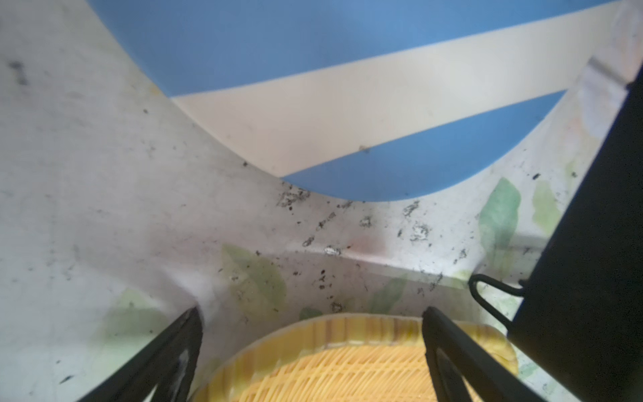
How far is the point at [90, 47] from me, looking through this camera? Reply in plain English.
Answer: It's about 62 mm away.
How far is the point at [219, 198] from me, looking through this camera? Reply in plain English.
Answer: It's about 84 mm away.
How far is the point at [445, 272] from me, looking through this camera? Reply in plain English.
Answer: It's about 131 mm away.
